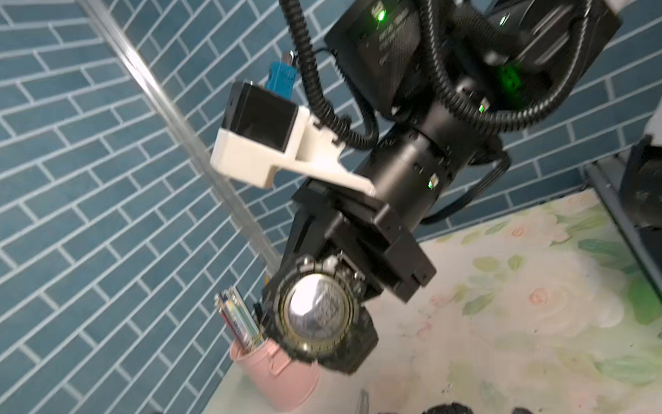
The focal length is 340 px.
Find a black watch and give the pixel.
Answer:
[316,313]

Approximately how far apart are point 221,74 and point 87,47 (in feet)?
0.911

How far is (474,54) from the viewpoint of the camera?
0.219 m

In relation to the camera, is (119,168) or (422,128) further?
(119,168)

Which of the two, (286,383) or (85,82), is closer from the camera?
(286,383)

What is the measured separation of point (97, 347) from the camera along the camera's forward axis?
0.567 meters

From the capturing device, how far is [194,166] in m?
0.851

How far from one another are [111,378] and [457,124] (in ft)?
2.143

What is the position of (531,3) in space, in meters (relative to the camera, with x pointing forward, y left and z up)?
(0.216, -0.126, 0.118)

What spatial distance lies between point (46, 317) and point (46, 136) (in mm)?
293

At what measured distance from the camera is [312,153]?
0.592 feet

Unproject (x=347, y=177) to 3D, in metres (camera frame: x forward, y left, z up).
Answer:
(0.192, -0.009, 0.014)

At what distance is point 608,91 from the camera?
0.528 m

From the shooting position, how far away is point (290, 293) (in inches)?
7.10

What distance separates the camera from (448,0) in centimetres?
20.1

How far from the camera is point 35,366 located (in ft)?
1.639

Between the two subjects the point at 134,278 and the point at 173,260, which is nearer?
the point at 134,278

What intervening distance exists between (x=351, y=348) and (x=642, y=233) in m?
0.434
